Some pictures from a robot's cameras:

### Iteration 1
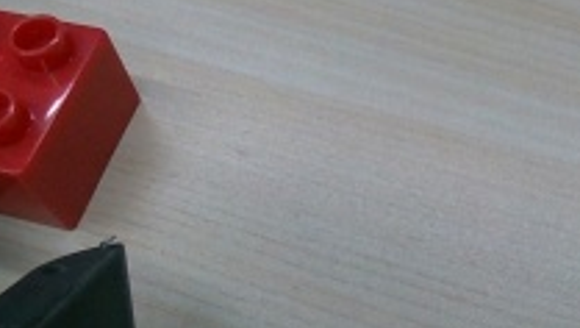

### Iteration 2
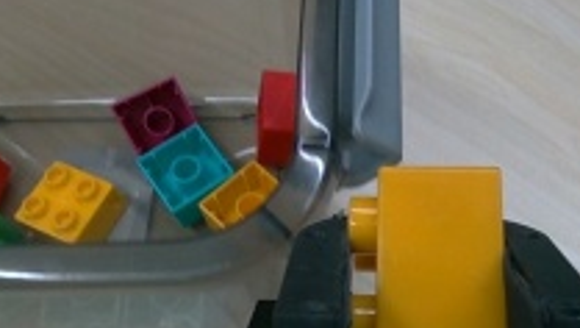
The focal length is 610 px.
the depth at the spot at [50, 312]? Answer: Approximately 22.1 centimetres
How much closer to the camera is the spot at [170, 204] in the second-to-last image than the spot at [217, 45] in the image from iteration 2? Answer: 22.4 centimetres
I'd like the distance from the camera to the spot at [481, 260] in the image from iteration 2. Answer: Approximately 8.9 centimetres
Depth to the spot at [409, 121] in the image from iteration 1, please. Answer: Approximately 12.1 centimetres
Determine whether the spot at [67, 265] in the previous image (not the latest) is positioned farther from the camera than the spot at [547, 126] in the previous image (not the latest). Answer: Nope
